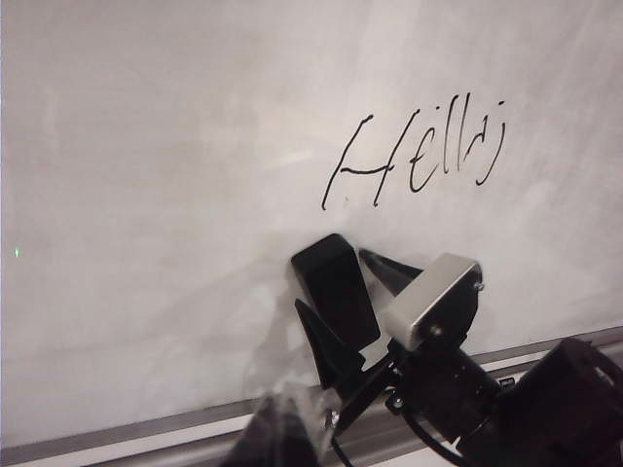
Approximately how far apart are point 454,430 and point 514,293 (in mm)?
319

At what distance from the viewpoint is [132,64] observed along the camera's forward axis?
259 millimetres

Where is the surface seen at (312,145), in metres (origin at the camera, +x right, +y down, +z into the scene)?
(-0.005, -0.068, 0.335)

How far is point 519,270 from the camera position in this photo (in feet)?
1.761

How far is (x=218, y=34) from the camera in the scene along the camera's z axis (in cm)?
27.1

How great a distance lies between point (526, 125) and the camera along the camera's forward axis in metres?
0.422

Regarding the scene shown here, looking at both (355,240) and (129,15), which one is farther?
(355,240)

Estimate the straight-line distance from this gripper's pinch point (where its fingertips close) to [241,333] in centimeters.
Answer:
30.7

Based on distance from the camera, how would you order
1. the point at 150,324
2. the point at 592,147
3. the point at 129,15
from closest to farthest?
1. the point at 129,15
2. the point at 150,324
3. the point at 592,147

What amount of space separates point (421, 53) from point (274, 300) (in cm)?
23.4

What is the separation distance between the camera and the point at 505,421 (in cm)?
26.5

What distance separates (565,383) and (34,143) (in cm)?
32.1

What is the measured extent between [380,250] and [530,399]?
195 millimetres

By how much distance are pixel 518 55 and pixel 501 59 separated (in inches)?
0.71

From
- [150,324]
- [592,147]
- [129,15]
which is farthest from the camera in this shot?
[592,147]

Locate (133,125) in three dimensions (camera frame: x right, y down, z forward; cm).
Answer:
(-11.5, -6.7, 27.5)

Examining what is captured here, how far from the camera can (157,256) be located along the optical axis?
323 millimetres

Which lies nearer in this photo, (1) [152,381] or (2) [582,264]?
(1) [152,381]

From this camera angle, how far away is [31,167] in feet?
0.857

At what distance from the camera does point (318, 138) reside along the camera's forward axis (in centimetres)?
33.4

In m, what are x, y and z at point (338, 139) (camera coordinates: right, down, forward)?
(0.014, -0.074, 0.342)

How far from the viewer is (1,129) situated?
0.807 feet

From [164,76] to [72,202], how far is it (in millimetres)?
99

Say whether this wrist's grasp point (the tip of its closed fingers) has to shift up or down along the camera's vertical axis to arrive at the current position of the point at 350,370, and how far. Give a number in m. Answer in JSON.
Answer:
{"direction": "down", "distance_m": 0.059}

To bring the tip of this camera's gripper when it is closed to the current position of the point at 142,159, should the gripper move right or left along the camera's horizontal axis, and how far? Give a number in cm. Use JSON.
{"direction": "left", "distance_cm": 10.5}

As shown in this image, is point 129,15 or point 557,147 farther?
point 557,147

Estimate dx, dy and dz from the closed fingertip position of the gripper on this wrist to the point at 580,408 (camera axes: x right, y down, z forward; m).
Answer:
(0.142, 0.051, 0.131)
